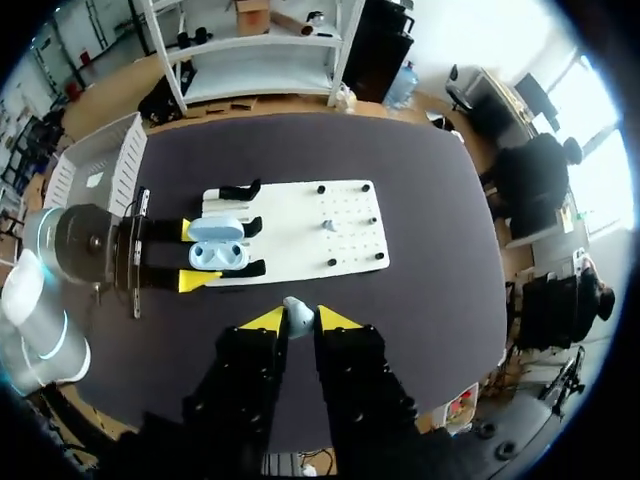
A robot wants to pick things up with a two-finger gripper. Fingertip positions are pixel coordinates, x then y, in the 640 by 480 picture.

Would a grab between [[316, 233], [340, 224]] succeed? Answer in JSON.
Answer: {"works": true}

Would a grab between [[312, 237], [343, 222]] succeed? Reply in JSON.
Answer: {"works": true}

